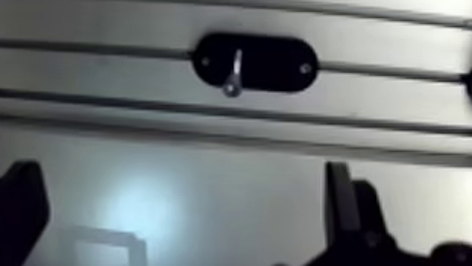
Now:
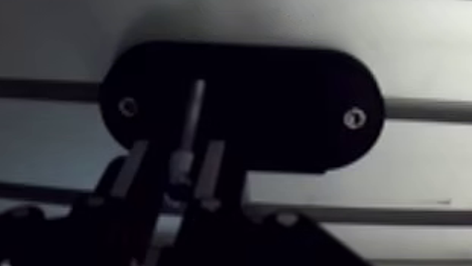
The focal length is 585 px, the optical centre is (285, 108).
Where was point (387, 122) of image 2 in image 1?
[321, 71]
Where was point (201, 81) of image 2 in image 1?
[239, 50]
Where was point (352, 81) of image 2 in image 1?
[307, 52]
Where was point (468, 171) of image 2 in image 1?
[364, 98]
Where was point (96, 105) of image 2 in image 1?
[190, 61]
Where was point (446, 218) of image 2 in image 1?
[356, 123]
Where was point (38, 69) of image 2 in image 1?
[164, 43]
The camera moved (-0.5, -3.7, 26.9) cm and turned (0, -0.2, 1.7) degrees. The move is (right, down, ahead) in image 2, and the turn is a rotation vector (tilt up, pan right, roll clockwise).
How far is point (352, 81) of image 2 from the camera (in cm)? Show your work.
Match in image 1: (307, 52)
Lens distortion: small
With the camera's turn undone = (307, 52) rotated by (0, 0.2, -1.7) degrees = (307, 51)
Shift in x = 307 - 352 = -45 px
Pixels from centre = 307 - 285 = 22 px
Depth = (focal length * move right - pixels from centre * move ahead) / shift = (585 * (-0.5) - 22 * 26.9) / (-45) = (-292.5 - 591.8) / (-45) = -884.3 / (-45) = 19.7 cm
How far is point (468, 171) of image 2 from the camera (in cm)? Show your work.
Match in image 1: (364, 98)
Lens distortion: too large to triangulate
Depth by eye ≈ 22.9 cm
